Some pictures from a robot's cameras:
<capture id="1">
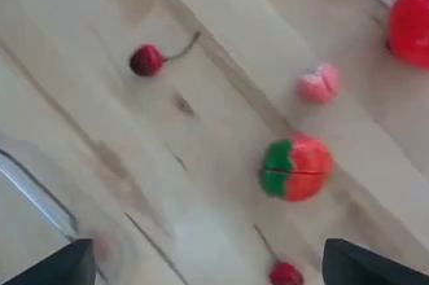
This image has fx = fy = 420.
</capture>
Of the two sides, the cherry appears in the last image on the right.
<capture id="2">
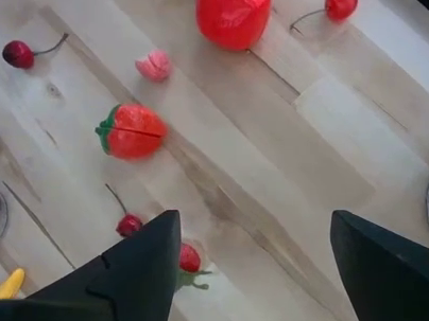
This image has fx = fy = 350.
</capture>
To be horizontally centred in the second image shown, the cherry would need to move right.
